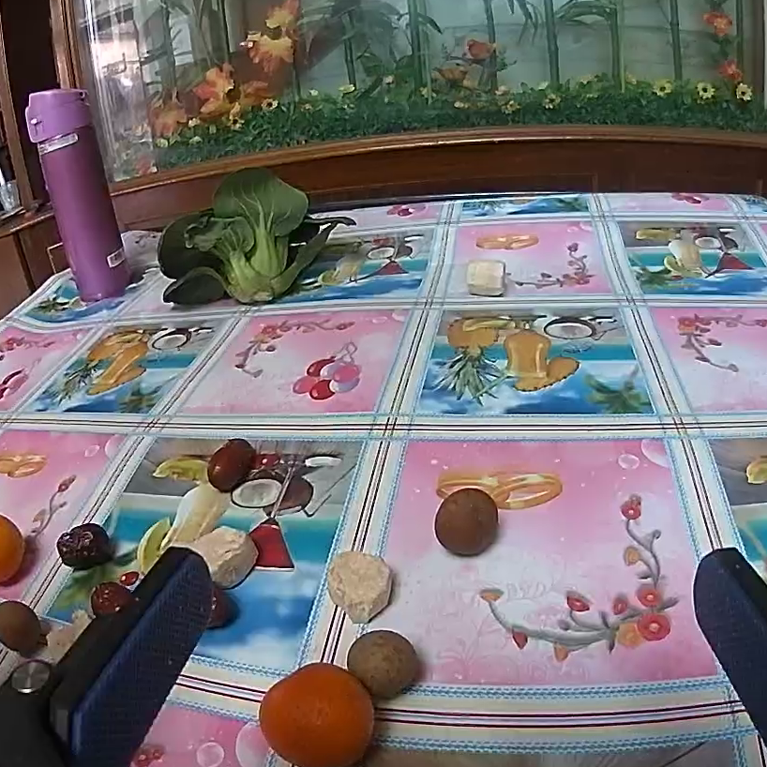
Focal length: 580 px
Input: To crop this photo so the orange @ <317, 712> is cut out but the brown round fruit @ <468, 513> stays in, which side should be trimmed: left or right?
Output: Left.
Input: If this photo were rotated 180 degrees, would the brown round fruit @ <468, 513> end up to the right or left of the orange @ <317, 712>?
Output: Left.
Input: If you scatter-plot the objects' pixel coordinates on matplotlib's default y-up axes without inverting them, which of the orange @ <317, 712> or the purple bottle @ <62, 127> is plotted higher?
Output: The orange.
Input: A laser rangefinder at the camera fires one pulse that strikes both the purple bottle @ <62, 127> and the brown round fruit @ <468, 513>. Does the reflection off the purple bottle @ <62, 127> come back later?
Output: Yes.
